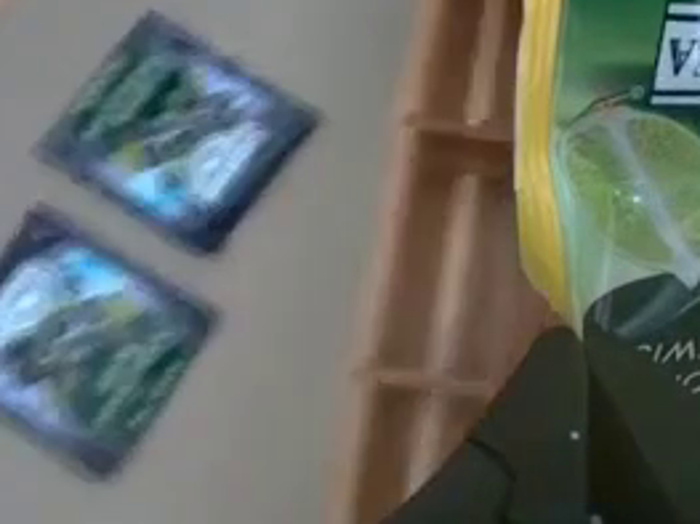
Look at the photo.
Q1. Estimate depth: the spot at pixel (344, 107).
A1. 0.319 metres.

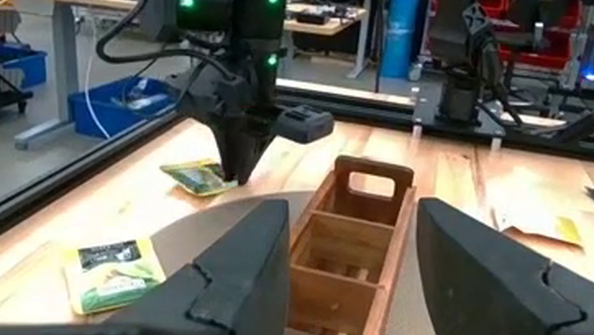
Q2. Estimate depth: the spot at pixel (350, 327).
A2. 0.343 metres.

